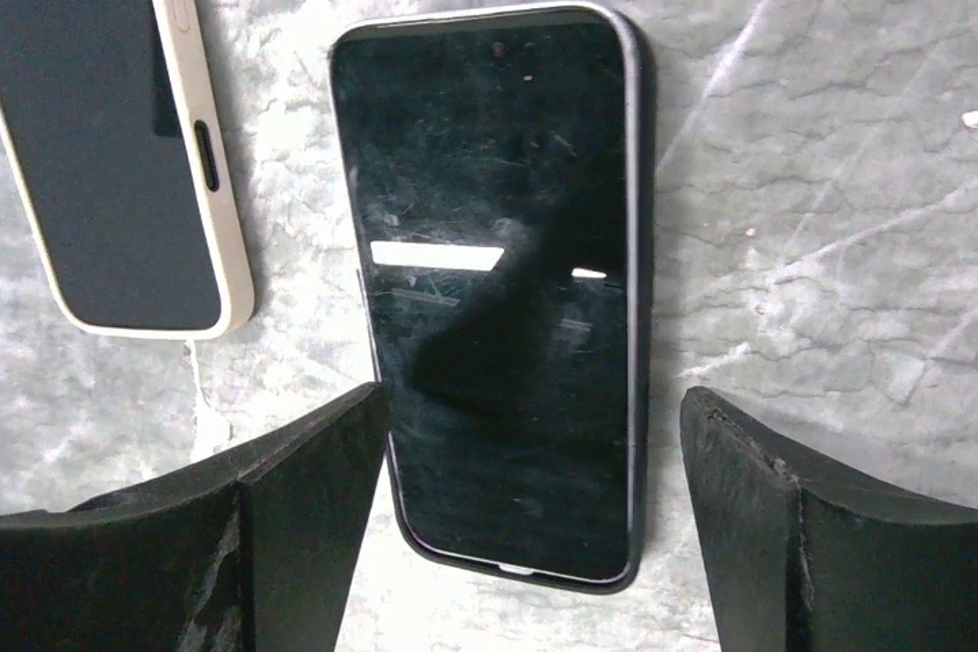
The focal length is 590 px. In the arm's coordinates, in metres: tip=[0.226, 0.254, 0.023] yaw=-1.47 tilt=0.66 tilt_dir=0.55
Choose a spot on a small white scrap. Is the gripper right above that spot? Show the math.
Small white scrap: pixel (973, 118)
Spot straight below the gripper: (535, 397)
Offset right in the picture ~ 0.089 m
Offset up in the picture ~ 0.066 m
Picture right, in the arm's axes = (cos(yaw), sin(yaw)) = (cos(-1.47), sin(-1.47)) = (0.101, -0.995)
Picture up, in the arm's axes = (-sin(yaw), cos(yaw)) = (0.995, 0.101)
Move = offset right * picture right + offset up * picture up = 0.089 * (0.101, -0.995) + 0.066 * (0.995, 0.101) = (0.075, -0.082) m
Target = tip + move = (0.226, 0.254) + (0.075, -0.082) = (0.301, 0.172) m
Distance to move = sqrt(0.075**2 + (-0.082)**2) = 0.111 m
Lined up (within 0.02 m)? 0.111 >= 0.02, so no
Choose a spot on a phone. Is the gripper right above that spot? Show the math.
Phone: pixel (485, 95)
Spot straight below the gripper: (535, 397)
Offset right in the picture ~ -0.008 m
Offset up in the picture ~ 0.071 m
Picture right, in the arm's axes = (cos(yaw), sin(yaw)) = (cos(-1.47), sin(-1.47)) = (0.101, -0.995)
Picture up, in the arm's axes = (-sin(yaw), cos(yaw)) = (0.995, 0.101)
Move = offset right * picture right + offset up * picture up = -0.008 * (0.101, -0.995) + 0.071 * (0.995, 0.101) = (0.070, 0.015) m
Target = tip + move = (0.226, 0.254) + (0.070, 0.015) = (0.296, 0.269) m
Distance to move = sqrt(0.070**2 + 0.015**2) = 0.072 m
Lined up (within 0.02 m)? 0.072 >= 0.02, so no
